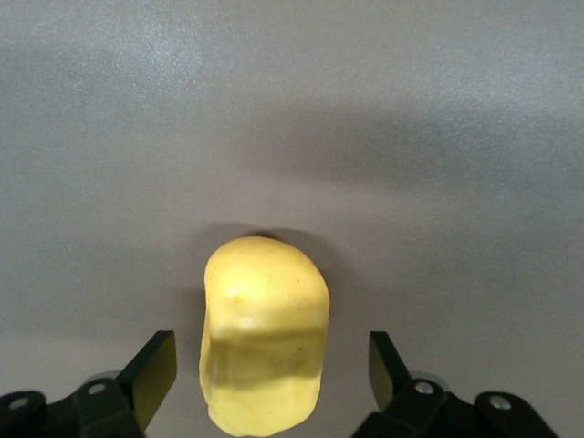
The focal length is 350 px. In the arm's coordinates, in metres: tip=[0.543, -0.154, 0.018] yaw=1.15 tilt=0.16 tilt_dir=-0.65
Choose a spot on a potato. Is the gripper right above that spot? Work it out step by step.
Potato: pixel (264, 333)
Going straight down, the gripper lands at: (272, 356)
Offset right in the picture ~ 0.000 m
Offset up in the picture ~ 0.026 m
Picture right, in the arm's axes = (cos(yaw), sin(yaw)) = (cos(1.15), sin(1.15)) = (0.408, 0.913)
Picture up, in the arm's axes = (-sin(yaw), cos(yaw)) = (-0.913, 0.408)
Move = offset right * picture right + offset up * picture up = 0.000 * (0.408, 0.913) + 0.026 * (-0.913, 0.408) = (-0.024, 0.011) m
Goal = tip + move = (0.543, -0.154) + (-0.024, 0.011) = (0.519, -0.143) m
Distance to move = sqrt((-0.024)**2 + 0.011**2) = 0.026 m
Lined up (within 0.02 m)? 0.026 >= 0.02, so no
